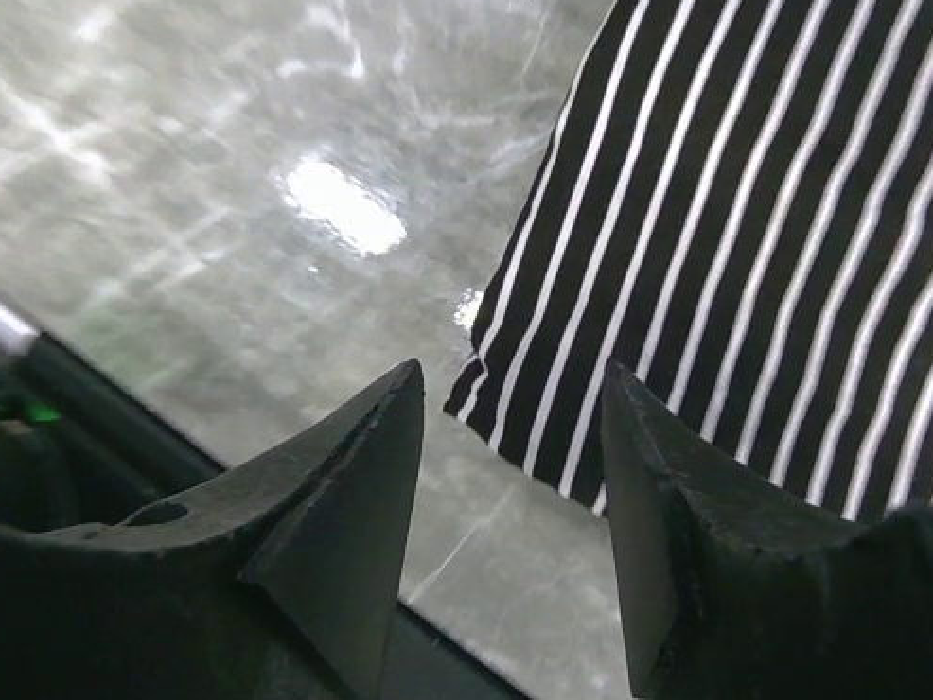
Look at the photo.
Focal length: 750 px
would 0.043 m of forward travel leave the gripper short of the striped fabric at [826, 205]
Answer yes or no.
Yes

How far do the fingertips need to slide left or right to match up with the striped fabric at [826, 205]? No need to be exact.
0.08 m right

